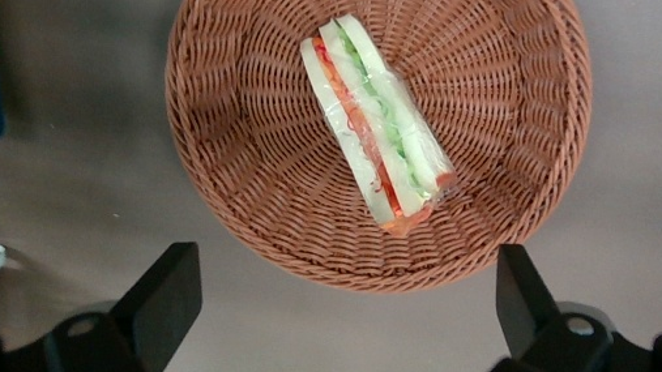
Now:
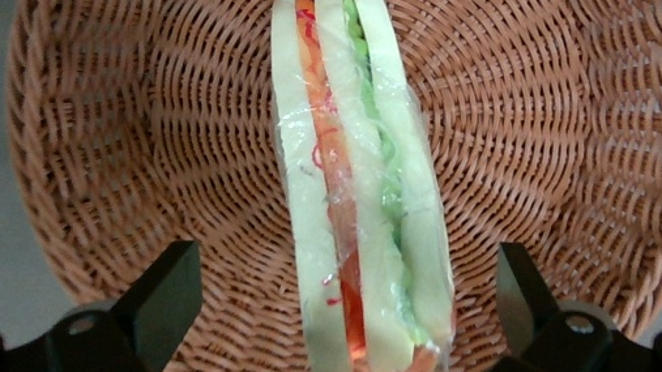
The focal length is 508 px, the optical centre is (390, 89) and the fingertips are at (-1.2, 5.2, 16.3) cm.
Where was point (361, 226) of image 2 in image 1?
[380, 151]
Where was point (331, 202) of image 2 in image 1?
[363, 145]
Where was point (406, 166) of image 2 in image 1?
[396, 114]
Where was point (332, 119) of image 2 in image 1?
[352, 103]
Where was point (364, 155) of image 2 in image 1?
[373, 116]
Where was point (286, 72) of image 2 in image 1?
[319, 85]
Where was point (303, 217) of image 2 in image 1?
[352, 157]
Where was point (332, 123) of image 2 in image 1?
[353, 105]
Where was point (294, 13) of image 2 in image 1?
[313, 49]
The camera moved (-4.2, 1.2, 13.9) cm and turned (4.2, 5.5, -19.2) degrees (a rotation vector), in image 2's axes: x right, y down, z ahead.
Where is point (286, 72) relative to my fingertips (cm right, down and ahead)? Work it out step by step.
Same point in image 1: (319, 85)
Lens distortion: small, but the shift is too small to rely on once the turn is undone
Depth ≈ 19.6 cm
Right of the camera = (x − centre x) × depth ÷ focal length = (286 − 390) × 19.6 ÷ 508 = -4.0 cm
Down from the camera = (y − centre y) × depth ÷ focal length = (72 − 89) × 19.6 ÷ 508 = -0.7 cm
From the fingertips = (right, down, depth) − fingertips = (-4.0, -0.7, 19.6) − (-1.2, 5.2, 16.3) = (-2.8, -5.9, 3.3) cm
Between the fingers? no
